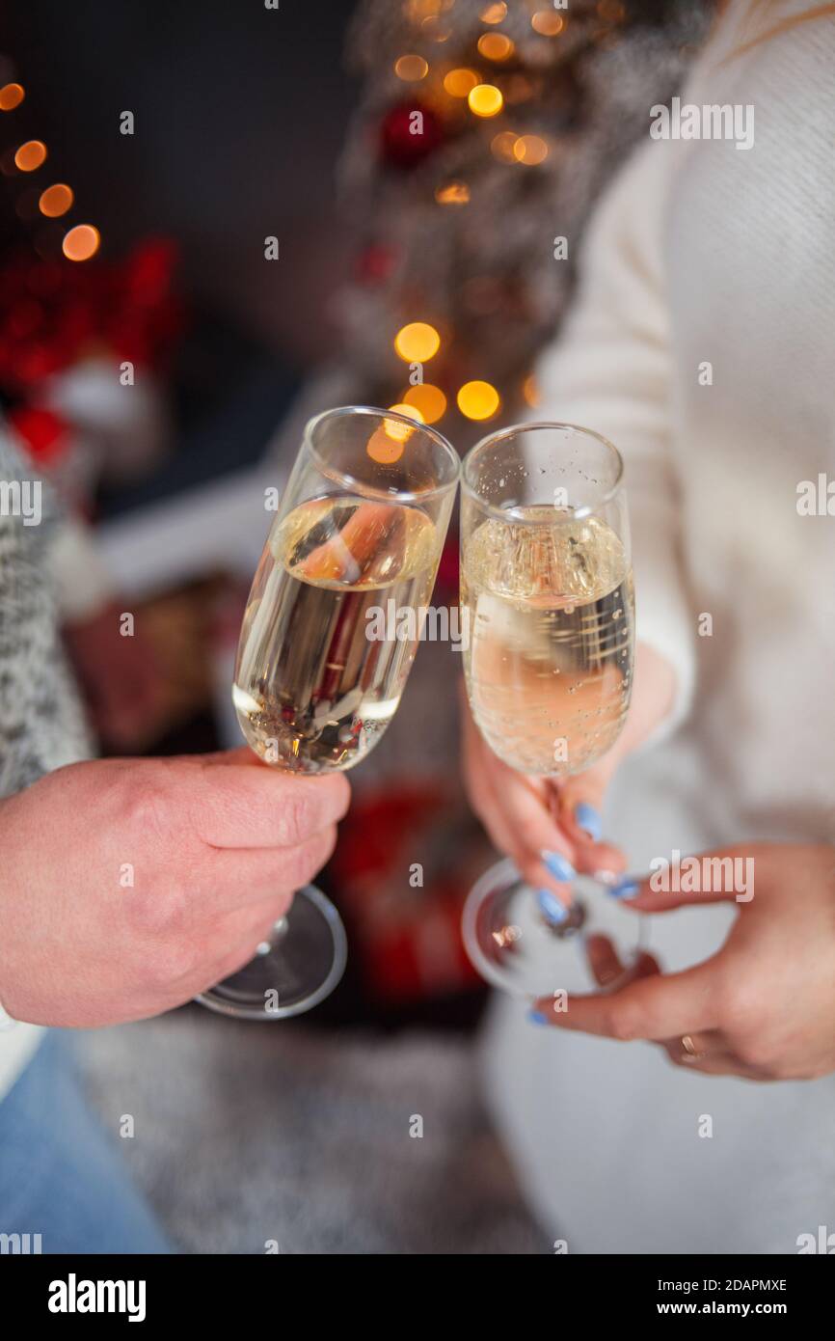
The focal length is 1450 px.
What's the distance to the second champagne flute at pixel 333,646 from the camera position? Report lengths in mm. Tell me briefly.
The distance between the lens and the second champagne flute at pixel 333,646 is 451 mm.
Is the separation between pixel 142,853 and the camera under 200 mm?
no
distance from camera to pixel 224,807? Report lengths in mm. Tell me briefly.
Pixel 224,807 has a depth from the camera of 466 mm.
